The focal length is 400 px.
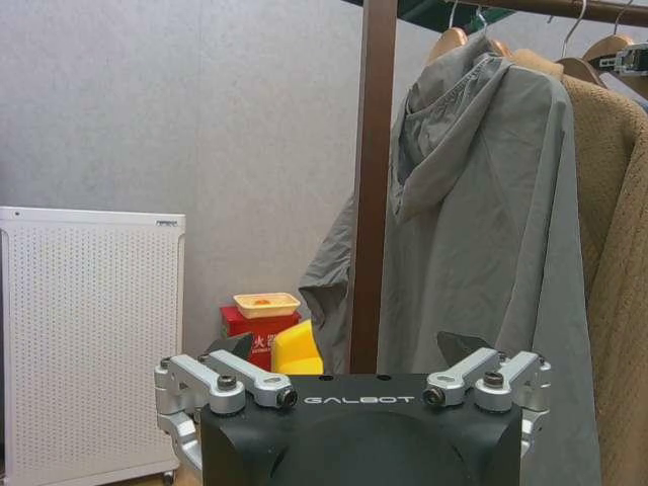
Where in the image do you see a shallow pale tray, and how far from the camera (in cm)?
(266, 304), 190.2 cm

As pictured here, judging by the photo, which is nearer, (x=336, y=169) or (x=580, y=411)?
(x=580, y=411)

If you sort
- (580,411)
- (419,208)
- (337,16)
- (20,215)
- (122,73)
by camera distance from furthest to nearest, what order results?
(337,16) > (122,73) > (20,215) > (419,208) > (580,411)

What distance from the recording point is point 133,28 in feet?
5.37

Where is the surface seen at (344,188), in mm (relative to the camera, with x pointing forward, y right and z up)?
(2133, 104, 320)

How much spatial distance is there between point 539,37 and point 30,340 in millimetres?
2445

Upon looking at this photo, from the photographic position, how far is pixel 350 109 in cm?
209.0

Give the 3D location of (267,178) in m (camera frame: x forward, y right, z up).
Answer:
(1.965, -0.283, 0.345)

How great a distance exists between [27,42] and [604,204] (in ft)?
6.33

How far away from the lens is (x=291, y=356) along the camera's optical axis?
1813 mm

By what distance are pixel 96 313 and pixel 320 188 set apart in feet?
3.83

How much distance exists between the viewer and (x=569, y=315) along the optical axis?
36.1 centimetres

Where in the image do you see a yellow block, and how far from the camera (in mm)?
(297, 350), 1824 mm

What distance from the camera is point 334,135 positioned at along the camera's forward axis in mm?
2085

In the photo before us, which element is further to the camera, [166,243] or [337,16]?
[337,16]

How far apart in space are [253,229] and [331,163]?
0.54 metres

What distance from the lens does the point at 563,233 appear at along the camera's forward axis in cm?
36.9

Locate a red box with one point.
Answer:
(244, 327)

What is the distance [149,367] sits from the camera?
4.965 feet

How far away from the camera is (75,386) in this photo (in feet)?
4.83
